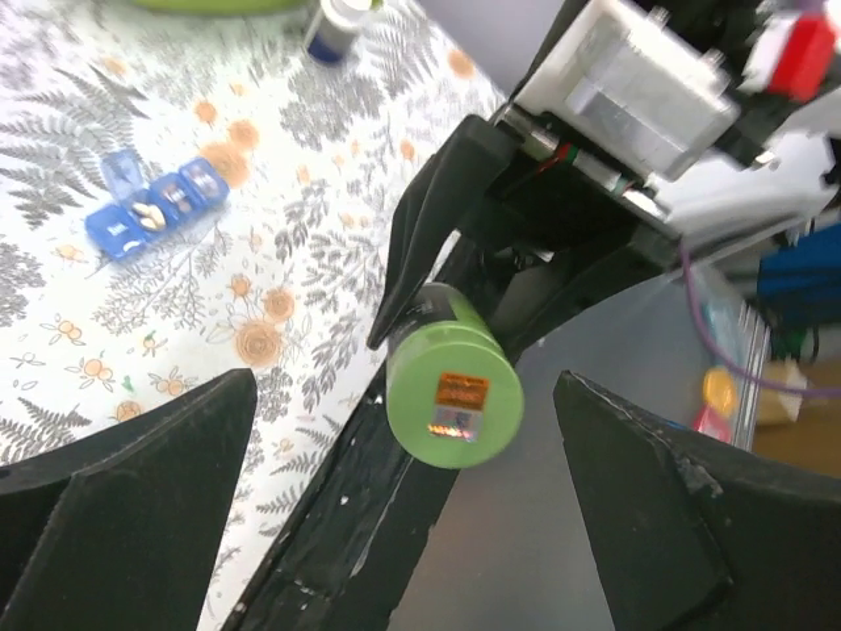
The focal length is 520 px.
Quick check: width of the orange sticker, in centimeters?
about 1.3 cm
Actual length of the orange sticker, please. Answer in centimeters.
about 1.8 cm
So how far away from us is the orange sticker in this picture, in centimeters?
about 18.6 cm
